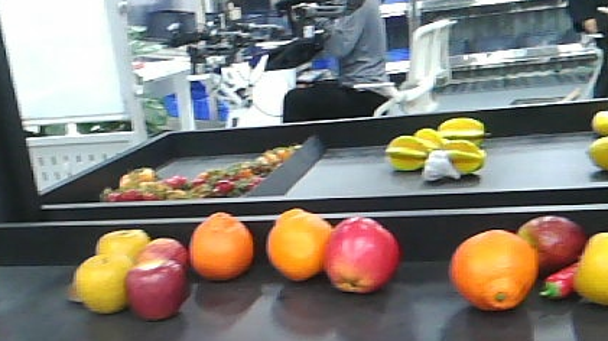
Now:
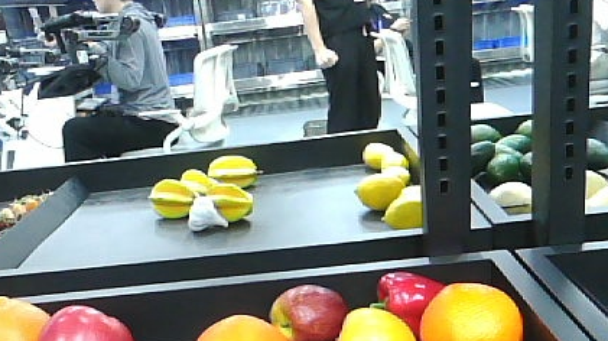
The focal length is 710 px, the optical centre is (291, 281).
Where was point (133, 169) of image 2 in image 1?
[367, 129]
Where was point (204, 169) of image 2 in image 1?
[435, 129]
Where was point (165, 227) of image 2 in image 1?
[399, 177]
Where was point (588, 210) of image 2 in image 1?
out of view
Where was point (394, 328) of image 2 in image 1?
out of view
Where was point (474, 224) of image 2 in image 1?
out of view
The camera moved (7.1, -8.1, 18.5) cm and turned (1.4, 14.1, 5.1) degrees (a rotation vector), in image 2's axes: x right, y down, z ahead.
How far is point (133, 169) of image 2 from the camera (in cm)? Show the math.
Match in image 1: (367, 129)
Lens distortion: small
Without the rotation = (367, 129) rotated by (-1.4, -14.1, -5.1) degrees = (178, 148)
Parallax in x = 178 - 133 = 45 px
Pixels from centre = 178 - 291 = -113 px
Depth = (focal length × move right - pixels from centre × move ahead) / parallax = (710 × 7.1 - (-113) × 18.5) / 45 = (5041 - (-2090.5)) / 45 = 7131.5 / 45 = 158.5 cm
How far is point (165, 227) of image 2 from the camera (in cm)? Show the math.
Match in image 1: (399, 177)
Lens distortion: small
Without the rotation = (399, 177) rotated by (-1.4, -14.1, -5.1) degrees = (215, 194)
Parallax in x = 215 - 165 = 50 px
Pixels from centre = 215 - 291 = -76 px
Depth = (focal length × move right - pixels from centre × move ahead) / parallax = (710 × 7.1 - (-76) × 18.5) / 50 = (5041 - (-1406)) / 50 = 6447 / 50 = 128.9 cm
